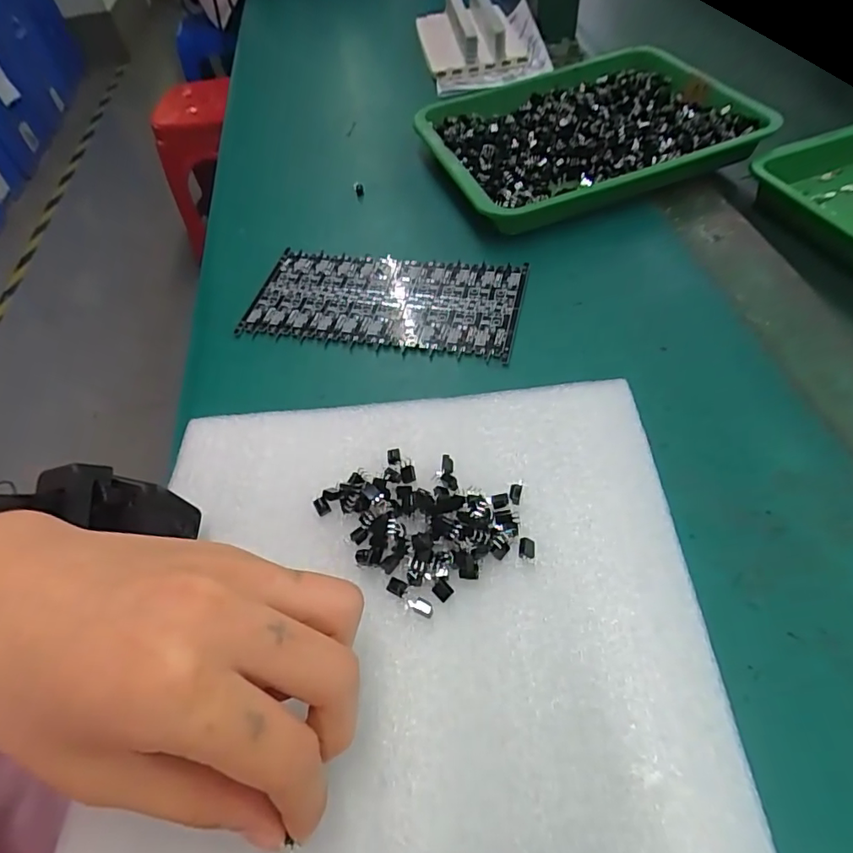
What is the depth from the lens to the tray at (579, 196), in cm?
38.8
